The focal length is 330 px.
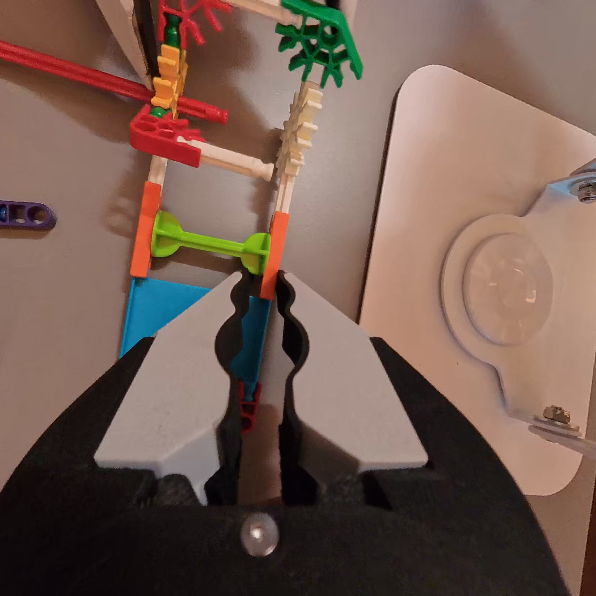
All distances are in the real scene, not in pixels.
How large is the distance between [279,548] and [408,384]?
48mm

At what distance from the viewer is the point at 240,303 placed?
0.117 m

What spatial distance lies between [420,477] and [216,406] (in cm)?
4.2

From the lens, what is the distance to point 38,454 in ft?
0.190

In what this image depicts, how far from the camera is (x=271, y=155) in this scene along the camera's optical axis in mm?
161

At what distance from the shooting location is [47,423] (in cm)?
12.2

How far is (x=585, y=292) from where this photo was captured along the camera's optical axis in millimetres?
230

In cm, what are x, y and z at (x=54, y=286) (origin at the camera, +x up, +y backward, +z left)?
(0.5, -12.5, 10.0)

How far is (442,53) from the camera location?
7.87 inches

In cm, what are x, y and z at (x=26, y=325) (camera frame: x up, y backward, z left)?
(-1.1, -12.1, 10.9)

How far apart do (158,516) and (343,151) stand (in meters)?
0.173

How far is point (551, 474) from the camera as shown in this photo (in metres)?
0.216

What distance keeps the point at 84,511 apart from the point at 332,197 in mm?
158

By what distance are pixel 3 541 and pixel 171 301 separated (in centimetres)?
9.9

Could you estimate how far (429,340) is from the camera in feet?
0.615

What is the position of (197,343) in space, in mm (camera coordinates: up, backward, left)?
(-13, -89, 29)

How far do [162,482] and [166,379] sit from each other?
2.5cm

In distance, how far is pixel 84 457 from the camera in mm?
59
